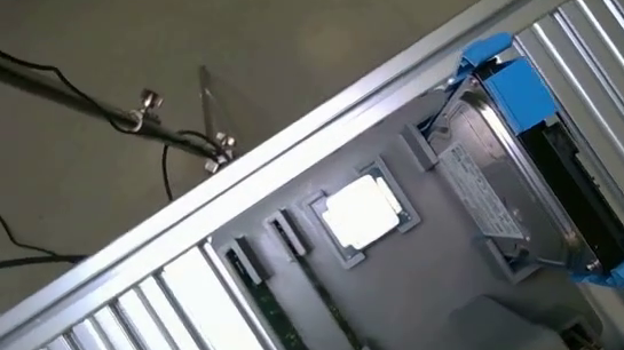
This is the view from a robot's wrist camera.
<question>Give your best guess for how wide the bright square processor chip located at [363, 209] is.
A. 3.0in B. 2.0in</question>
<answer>B. 2.0in</answer>
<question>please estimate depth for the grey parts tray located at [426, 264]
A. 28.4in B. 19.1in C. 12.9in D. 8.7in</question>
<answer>C. 12.9in</answer>
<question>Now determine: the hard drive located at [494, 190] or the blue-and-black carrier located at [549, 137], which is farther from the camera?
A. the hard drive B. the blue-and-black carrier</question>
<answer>A. the hard drive</answer>
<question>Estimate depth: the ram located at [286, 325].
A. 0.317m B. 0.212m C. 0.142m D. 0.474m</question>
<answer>A. 0.317m</answer>
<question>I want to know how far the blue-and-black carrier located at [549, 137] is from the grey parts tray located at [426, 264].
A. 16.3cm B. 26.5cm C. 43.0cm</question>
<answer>A. 16.3cm</answer>
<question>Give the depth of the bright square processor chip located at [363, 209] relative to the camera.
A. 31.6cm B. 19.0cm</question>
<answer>A. 31.6cm</answer>
